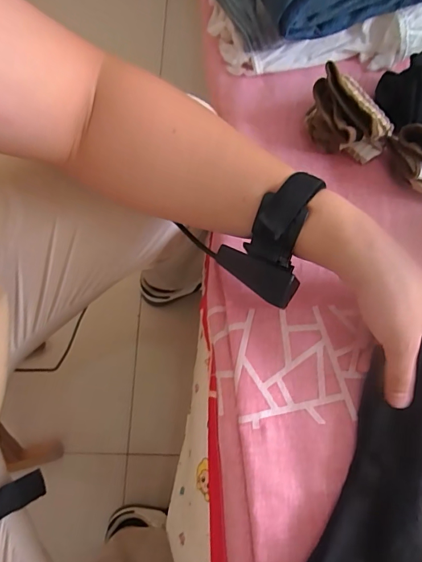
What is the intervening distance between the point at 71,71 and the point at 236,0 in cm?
27.9

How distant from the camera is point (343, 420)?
1.141ft

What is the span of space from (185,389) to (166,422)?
80 mm

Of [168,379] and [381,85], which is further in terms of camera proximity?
[168,379]

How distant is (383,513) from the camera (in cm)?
30.1

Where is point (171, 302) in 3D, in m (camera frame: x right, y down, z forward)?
(-0.084, 0.054, 0.907)

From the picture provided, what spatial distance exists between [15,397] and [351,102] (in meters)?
0.823

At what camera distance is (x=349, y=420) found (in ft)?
1.136

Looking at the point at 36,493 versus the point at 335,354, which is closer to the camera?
the point at 335,354

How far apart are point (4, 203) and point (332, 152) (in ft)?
1.093

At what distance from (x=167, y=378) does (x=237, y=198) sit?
25.74 inches

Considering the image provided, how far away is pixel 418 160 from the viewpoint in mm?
396

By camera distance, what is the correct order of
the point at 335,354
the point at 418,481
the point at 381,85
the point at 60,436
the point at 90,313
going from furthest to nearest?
the point at 90,313
the point at 60,436
the point at 381,85
the point at 335,354
the point at 418,481

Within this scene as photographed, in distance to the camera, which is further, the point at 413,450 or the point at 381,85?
the point at 381,85

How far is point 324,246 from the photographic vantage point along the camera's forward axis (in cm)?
30.0

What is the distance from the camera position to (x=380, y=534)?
0.970 feet

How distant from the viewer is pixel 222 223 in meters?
0.335

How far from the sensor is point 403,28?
1.503ft

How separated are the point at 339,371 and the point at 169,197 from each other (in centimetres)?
21.7

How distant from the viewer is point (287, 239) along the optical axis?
30.7 centimetres

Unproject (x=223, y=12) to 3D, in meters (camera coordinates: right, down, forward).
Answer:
(0.019, -0.312, 0.510)

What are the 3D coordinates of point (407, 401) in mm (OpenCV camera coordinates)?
(167, 102, 317)

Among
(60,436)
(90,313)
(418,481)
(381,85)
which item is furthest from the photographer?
(90,313)
